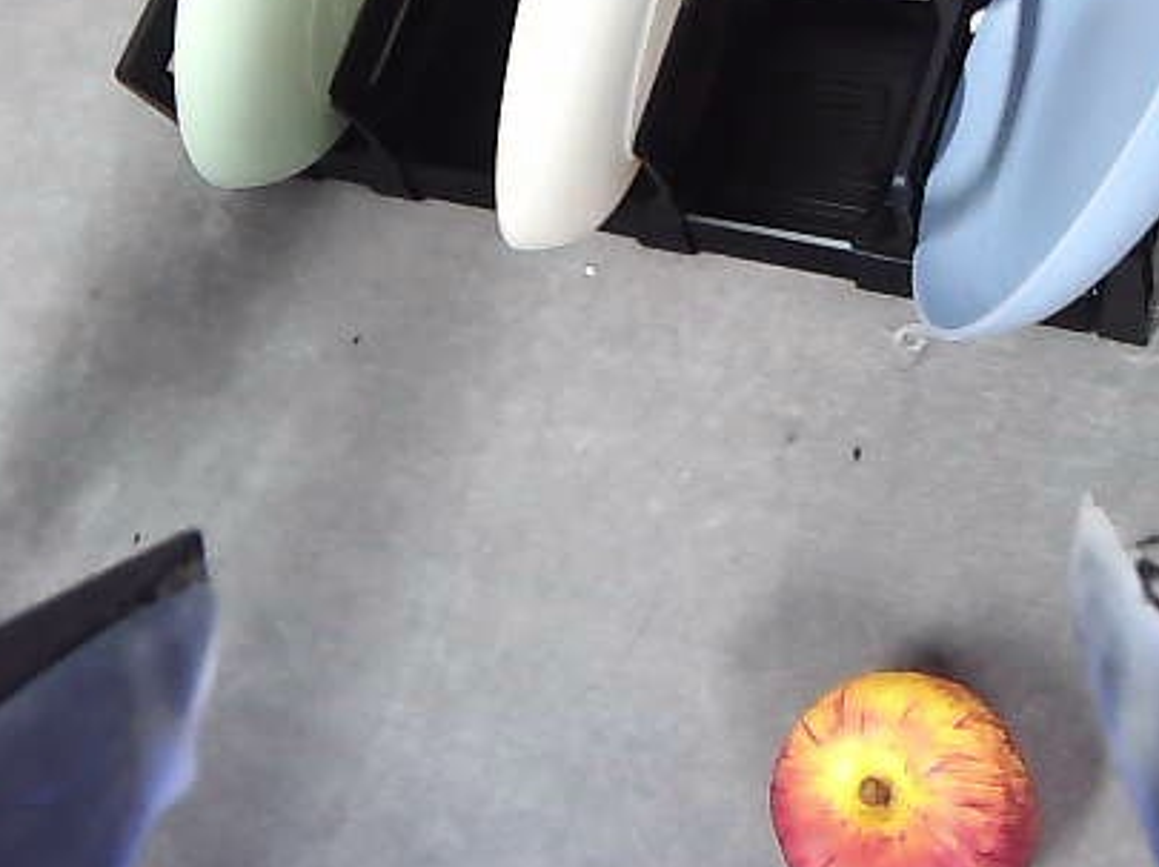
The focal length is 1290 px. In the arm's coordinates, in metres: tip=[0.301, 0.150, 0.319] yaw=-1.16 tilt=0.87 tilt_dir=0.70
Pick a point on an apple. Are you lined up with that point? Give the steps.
Apple: at (905, 805)
Spot straight below the gripper: (939, 804)
Error right in the picture ≈ -0.009 m
Error up in the picture ≈ 0.001 m
Picture right, in the arm's axes = (cos(yaw), sin(yaw)) = (cos(-1.16), sin(-1.16)) = (0.399, -0.917)
Picture up, in the arm's axes = (-sin(yaw), cos(yaw)) = (0.917, 0.399)
Move = error right * picture right + error up * picture up = -0.009 * (0.399, -0.917) + 0.001 * (0.917, 0.399) = (-0.003, 0.009) m
New position = tip + move = (0.301, 0.150) + (-0.003, 0.009) = (0.298, 0.159) m
Distance to move = sqrt((-0.003)^2 + 0.009^2) = 0.009 m
Lined up (within 0.02 m)? 0.009 < 0.02, so yes
